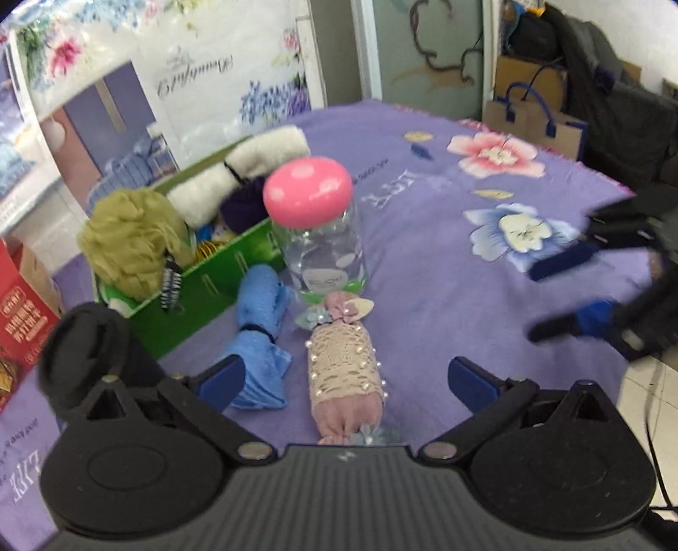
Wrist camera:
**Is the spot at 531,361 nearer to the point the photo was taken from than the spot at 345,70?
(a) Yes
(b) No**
a

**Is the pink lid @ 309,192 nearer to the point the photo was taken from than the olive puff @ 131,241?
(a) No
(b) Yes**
b

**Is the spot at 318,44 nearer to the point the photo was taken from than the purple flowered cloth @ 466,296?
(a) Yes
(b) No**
b

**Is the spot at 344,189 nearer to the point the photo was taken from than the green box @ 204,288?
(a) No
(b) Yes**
b

